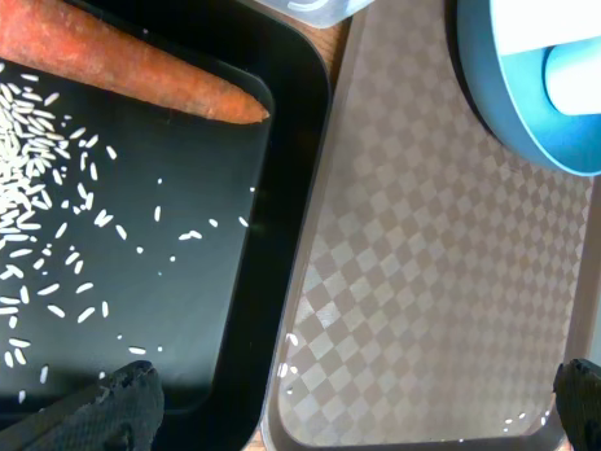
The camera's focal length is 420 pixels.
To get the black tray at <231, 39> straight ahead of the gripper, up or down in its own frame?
up
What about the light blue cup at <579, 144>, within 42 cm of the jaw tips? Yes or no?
yes
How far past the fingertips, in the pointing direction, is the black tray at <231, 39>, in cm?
about 12.9 cm
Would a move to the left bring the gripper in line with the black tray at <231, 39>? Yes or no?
yes
